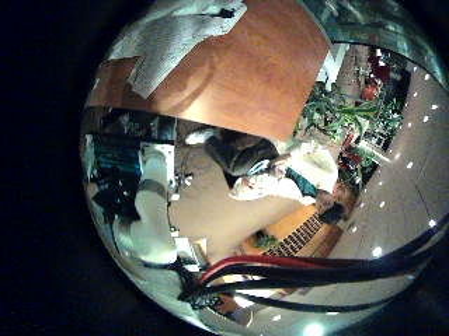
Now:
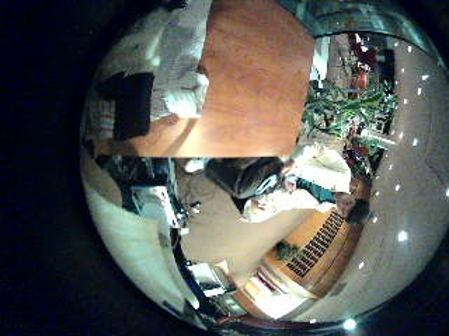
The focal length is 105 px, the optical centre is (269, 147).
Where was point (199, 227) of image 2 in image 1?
[188, 200]
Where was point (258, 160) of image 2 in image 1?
[256, 145]
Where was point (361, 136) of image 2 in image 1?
[358, 146]
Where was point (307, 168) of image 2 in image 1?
[299, 161]
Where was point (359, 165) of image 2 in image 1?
[351, 174]
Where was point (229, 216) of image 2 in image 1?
[218, 194]
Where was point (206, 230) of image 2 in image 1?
[194, 204]
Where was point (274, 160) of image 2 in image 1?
[270, 147]
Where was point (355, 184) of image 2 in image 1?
[343, 190]
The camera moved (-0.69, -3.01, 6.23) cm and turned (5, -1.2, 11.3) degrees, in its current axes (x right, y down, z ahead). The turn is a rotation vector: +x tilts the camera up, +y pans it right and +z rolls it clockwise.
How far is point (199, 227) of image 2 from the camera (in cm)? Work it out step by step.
Match in image 1: (188, 200)
Lens distortion: too large to triangulate
Estimated depth ≈ 104.3 cm
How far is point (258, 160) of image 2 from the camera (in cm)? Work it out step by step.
Match in image 1: (256, 145)
Lens distortion: small
With the camera's turn undone = (256, 145) rotated by (-5, 1.2, -11.3) degrees = (259, 156)
Disparity in y = 156 - 160 = -4 px, too small to triangulate
Estimated depth ≈ 70.7 cm
